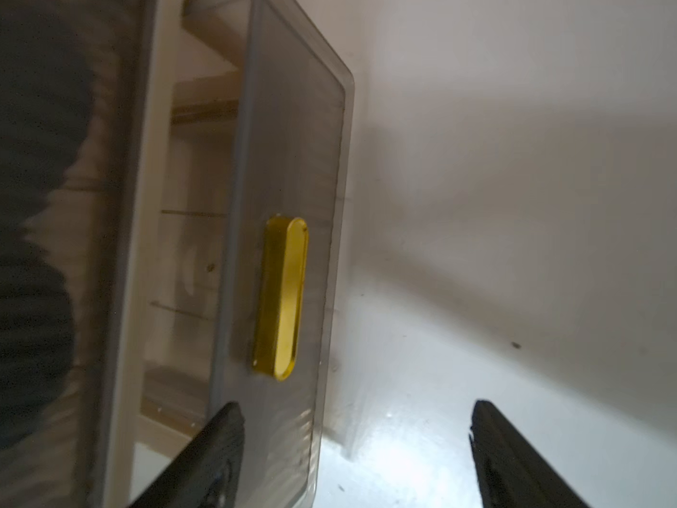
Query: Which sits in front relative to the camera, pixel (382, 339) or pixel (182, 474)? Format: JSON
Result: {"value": "pixel (182, 474)"}
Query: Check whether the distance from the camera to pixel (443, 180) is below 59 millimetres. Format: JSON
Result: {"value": false}
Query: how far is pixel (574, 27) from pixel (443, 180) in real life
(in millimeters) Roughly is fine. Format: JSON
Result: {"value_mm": 74}
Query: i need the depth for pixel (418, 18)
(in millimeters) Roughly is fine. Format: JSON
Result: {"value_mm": 148}
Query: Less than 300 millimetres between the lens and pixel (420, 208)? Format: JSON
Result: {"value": true}
